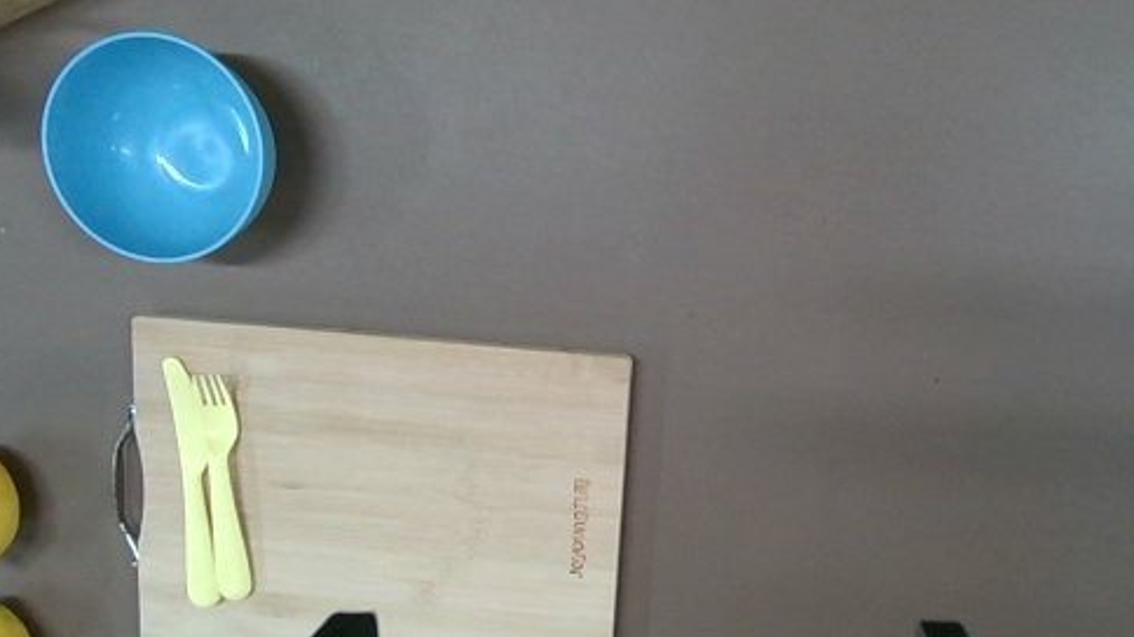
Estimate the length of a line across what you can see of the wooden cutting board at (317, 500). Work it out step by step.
Physical span ≈ 32.6 cm
Edges: (143, 487), (619, 524)
Span in the image = √((619 − 143)² + (524 − 487)²) = 477 px
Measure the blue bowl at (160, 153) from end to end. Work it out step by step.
Physical span ≈ 13.2 cm
Edges: (79, 224), (231, 71)
Span in the image = √((231 − 79)² + (224 − 71)²) = 216 px
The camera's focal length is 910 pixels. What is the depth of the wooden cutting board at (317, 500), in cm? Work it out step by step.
Distance = focal length × physical span ÷ span in the image = 910 × 32.6 ÷ 477 = 62.2 cm
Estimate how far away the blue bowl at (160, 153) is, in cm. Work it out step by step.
Distance = focal length × physical span ÷ span in the image = 910 × 13.2 ÷ 216 = 55.6 cm
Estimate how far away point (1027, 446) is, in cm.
60.6
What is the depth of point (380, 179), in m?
0.587
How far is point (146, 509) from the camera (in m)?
0.616
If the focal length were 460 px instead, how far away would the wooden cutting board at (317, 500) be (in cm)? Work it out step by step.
Distance = focal length × physical span ÷ span in the image = 460 × 32.6 ÷ 477 = 31.4 cm
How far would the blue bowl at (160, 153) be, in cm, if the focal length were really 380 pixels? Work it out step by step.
Distance = focal length × physical span ÷ span in the image = 380 × 13.2 ÷ 216 = 23.2 cm
